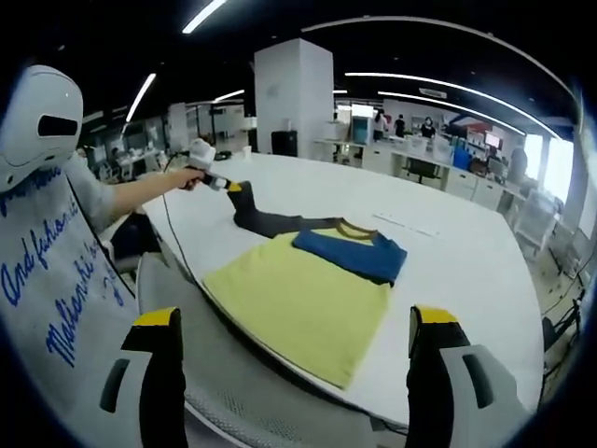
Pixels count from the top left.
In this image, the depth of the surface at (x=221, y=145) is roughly 5.762 meters.
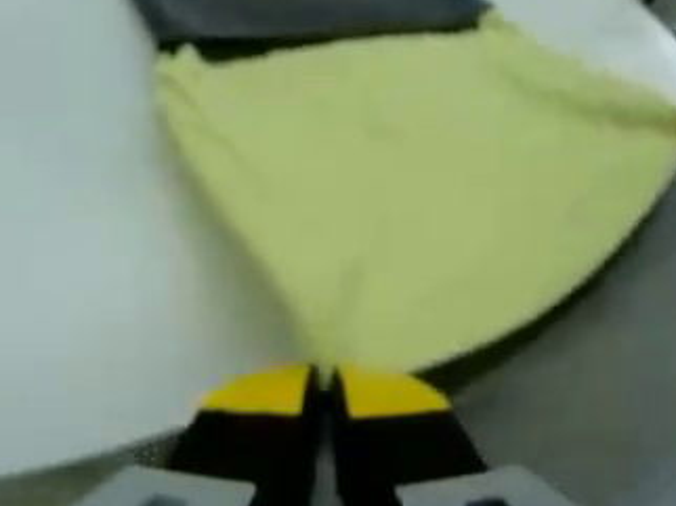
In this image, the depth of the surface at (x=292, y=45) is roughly 0.280 meters.
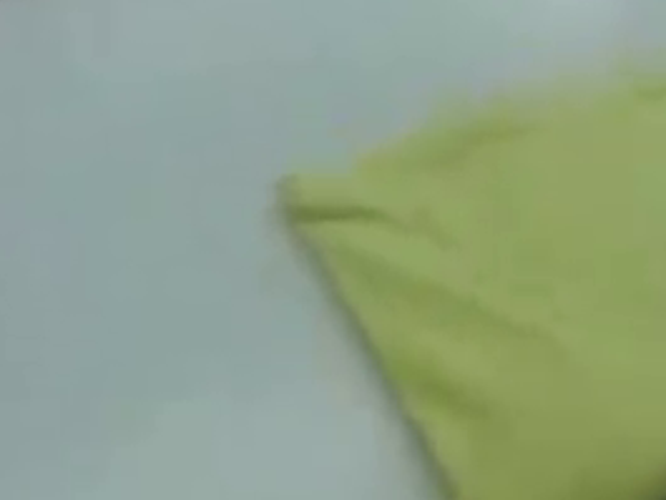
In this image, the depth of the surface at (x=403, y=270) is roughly 0.223 meters.
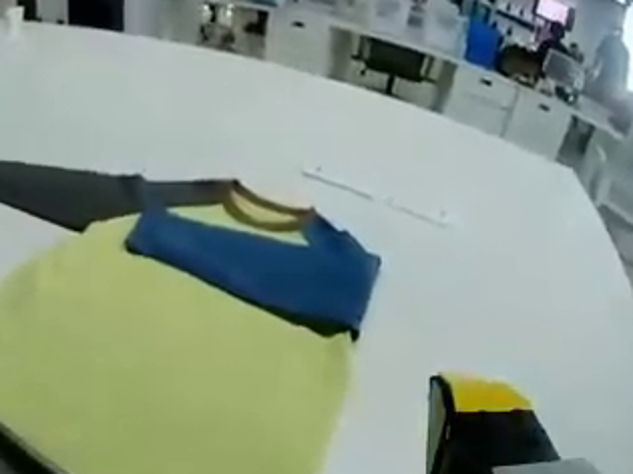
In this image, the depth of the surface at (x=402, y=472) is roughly 0.336 meters.
